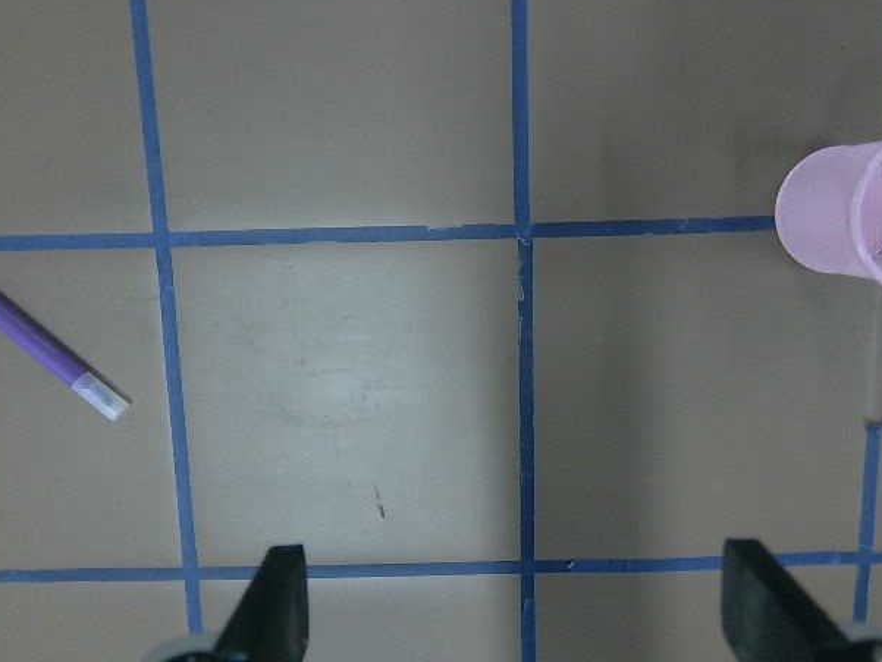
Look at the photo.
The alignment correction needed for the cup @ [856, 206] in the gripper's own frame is 18.9 centimeters to the right and 9.0 centimeters up.
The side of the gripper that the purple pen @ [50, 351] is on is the left.
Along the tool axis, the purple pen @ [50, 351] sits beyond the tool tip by 29.6 centimeters.
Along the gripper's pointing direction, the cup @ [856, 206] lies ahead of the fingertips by 19.9 centimeters.
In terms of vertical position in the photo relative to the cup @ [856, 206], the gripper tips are further down.
